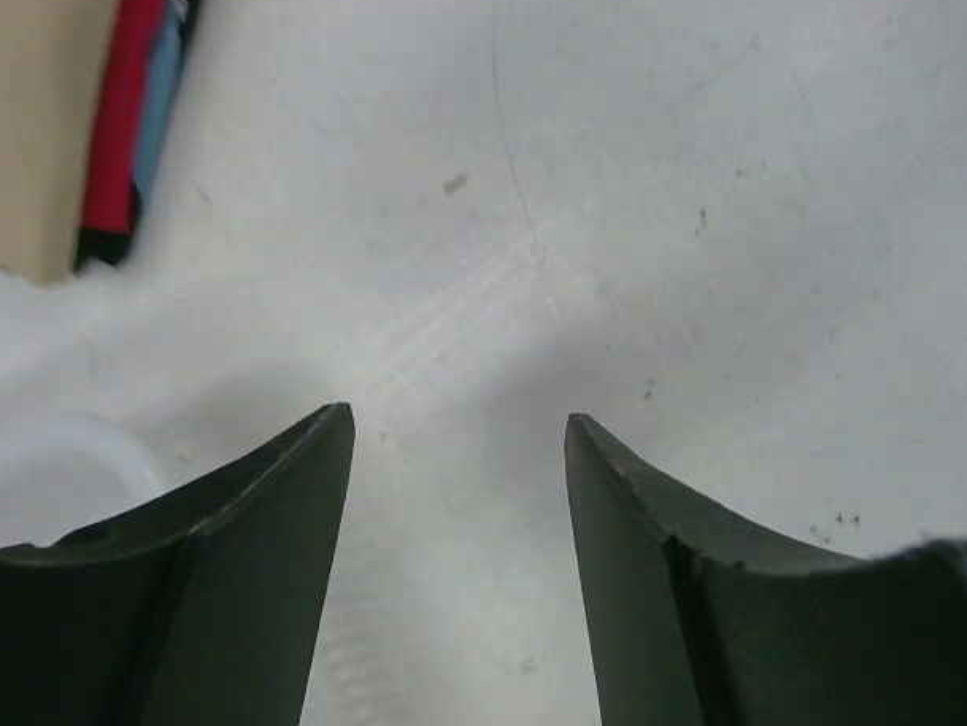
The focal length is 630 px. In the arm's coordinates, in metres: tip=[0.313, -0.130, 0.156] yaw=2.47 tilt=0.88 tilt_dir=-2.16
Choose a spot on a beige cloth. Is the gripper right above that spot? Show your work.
Beige cloth: at (43, 18)
Spot straight below the gripper: (501, 384)
Gap right in the image: about -0.182 m
Gap up in the image: about 0.149 m
Image right, in the arm's axes = (cos(yaw), sin(yaw)) = (cos(2.47), sin(2.47)) = (-0.783, 0.622)
Image up, in the arm's axes = (-sin(yaw), cos(yaw)) = (-0.622, -0.783)
Move = gap right * image right + gap up * image up = -0.182 * (-0.783, 0.622) + 0.149 * (-0.622, -0.783) = (0.050, -0.230) m
Target = tip + move = (0.313, -0.130) + (0.050, -0.230) = (0.363, -0.360) m
Distance to move = sqrt(0.050^2 + (-0.230)^2) = 0.235 m
Lined up (within 0.02 m)? 0.235 >= 0.02, so no
